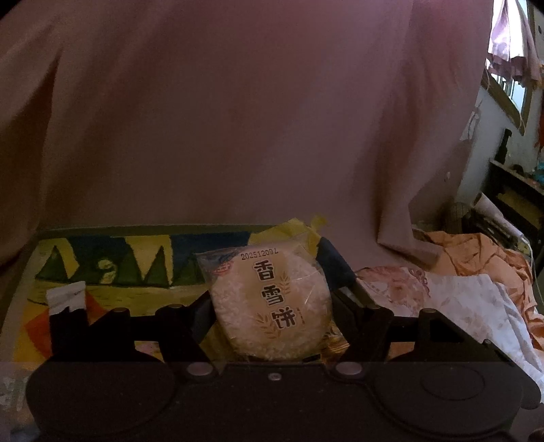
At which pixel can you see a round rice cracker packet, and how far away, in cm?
(272, 313), 13.2 cm

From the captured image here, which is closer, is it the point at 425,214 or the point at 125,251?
the point at 125,251

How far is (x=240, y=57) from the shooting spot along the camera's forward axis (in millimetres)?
265

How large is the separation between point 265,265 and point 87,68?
276mm

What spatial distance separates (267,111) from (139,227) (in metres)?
0.216

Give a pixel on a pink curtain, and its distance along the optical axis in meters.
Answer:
(238, 119), 0.303 meters

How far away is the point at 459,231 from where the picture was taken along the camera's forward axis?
651 millimetres

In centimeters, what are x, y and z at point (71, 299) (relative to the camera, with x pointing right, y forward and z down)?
(-17.3, 15.9, 5.6)

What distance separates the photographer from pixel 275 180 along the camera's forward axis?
36.7 cm

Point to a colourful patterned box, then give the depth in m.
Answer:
(102, 265), 0.227 m

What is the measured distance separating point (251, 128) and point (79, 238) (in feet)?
0.835

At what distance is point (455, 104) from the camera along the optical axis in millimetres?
387

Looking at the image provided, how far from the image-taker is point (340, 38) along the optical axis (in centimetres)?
26.9

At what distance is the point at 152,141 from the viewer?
0.286 m

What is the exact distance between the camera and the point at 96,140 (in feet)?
0.813

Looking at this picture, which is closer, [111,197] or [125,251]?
[125,251]

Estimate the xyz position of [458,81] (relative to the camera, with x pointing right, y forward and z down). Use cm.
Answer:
(38.2, 35.5, -31.7)

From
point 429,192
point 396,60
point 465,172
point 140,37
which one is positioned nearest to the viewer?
point 140,37

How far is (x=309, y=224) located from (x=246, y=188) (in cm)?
10.3

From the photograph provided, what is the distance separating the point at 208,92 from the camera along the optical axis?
0.918ft
